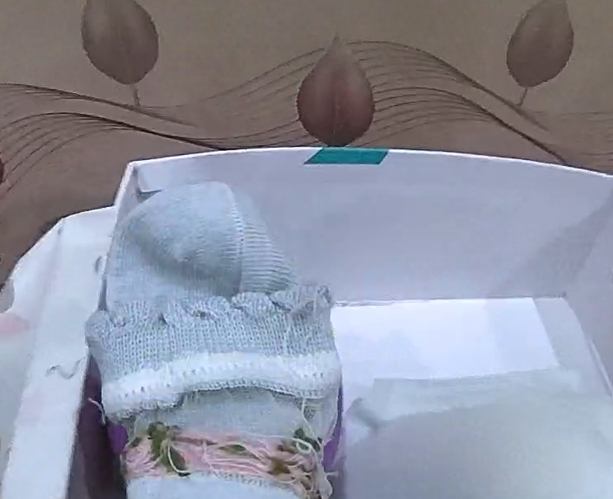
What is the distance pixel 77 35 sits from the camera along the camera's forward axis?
1.000 feet

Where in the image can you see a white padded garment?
(519, 481)

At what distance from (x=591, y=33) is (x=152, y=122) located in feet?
1.12

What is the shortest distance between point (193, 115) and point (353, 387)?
229 mm

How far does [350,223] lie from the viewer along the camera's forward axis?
0.937ft

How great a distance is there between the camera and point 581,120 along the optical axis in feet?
1.25

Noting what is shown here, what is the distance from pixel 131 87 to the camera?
0.34 meters

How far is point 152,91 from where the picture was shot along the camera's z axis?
34.9cm

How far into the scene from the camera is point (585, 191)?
280 millimetres

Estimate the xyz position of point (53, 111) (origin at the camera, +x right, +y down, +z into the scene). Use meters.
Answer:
(-0.182, -0.109, 0.335)

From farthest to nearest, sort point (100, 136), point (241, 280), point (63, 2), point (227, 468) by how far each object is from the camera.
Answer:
point (100, 136), point (63, 2), point (241, 280), point (227, 468)

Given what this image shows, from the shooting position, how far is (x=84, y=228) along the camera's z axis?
1.149 feet

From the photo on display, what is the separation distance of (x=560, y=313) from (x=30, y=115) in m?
0.41

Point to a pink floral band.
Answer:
(218, 456)

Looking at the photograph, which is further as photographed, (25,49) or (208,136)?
(208,136)

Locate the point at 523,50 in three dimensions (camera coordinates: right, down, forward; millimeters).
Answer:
(166, -154, 339)

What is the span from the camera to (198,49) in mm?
333

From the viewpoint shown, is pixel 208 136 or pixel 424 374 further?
pixel 208 136

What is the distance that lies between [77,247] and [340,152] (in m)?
0.20
